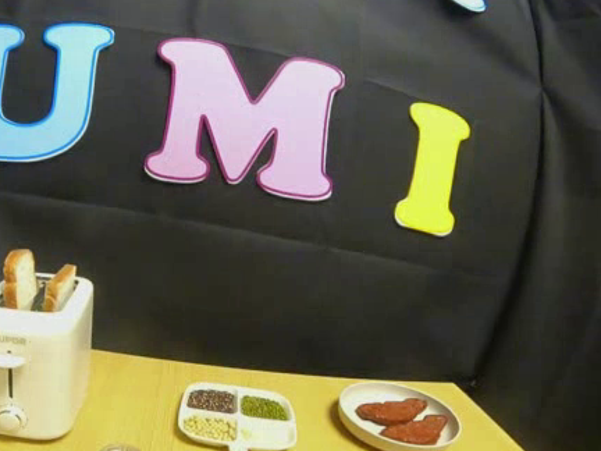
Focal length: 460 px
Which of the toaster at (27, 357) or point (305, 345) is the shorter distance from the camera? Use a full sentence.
Between the toaster at (27, 357) and point (305, 345), the one that comes first in depth is the toaster at (27, 357).
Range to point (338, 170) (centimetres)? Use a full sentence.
From the lens, point (338, 170) is about 89.6 centimetres away.
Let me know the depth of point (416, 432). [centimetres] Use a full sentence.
From the viewpoint of this photo, point (416, 432) is 57.8 centimetres away.
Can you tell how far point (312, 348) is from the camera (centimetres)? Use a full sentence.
From the lens, point (312, 348) is about 90.4 centimetres away.
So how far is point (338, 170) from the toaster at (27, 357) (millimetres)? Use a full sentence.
The estimated distance from the toaster at (27, 357) to point (338, 170) is 687 millimetres.
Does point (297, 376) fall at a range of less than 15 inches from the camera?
No
